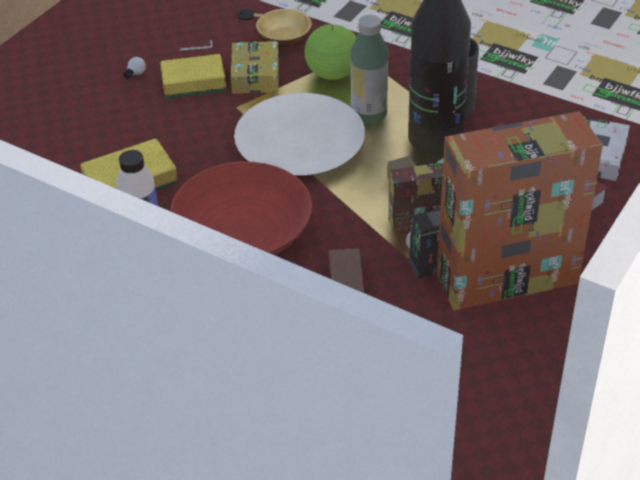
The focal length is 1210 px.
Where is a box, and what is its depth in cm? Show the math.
Location: (254, 67)
Opposite edges: (231, 67), (277, 67)
Apparent span = 277 - 231 = 46 px
Actual span ~ 6.7 cm
Distance = focal length * actual span / apparent span = 1210 * 6.7 / 46 = 176.2 cm
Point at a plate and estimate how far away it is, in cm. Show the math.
Location: (300, 133)
Opposite edges: (235, 134), (364, 134)
Apparent span = 364 - 235 = 129 px
Actual span ~ 17.7 cm
Distance = focal length * actual span / apparent span = 1210 * 17.7 / 129 = 166.0 cm
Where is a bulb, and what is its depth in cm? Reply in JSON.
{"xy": [135, 67], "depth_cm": 177.2}
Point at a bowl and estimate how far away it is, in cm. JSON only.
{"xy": [247, 203], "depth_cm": 156.8}
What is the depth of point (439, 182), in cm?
148.9
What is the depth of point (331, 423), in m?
0.862
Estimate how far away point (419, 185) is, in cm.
148.7
